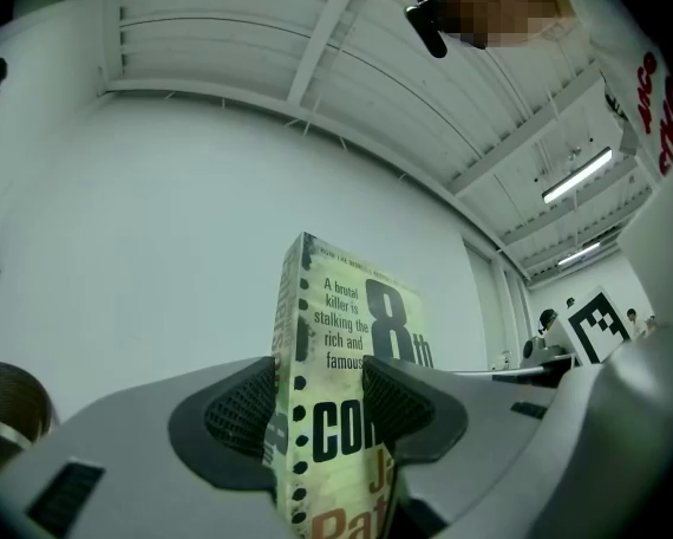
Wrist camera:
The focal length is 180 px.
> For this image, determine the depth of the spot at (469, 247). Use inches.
The camera is 98.8 in from the spot at (469, 247).
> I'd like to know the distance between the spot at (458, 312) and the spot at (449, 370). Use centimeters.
It's about 50.7 cm.
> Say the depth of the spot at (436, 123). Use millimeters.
Its depth is about 1333 mm.
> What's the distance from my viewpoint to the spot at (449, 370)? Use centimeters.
104.4 cm, roughly.
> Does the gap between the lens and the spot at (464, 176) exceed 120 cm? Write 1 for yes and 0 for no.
1
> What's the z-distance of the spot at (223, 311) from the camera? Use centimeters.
Estimated at 59.7 cm.
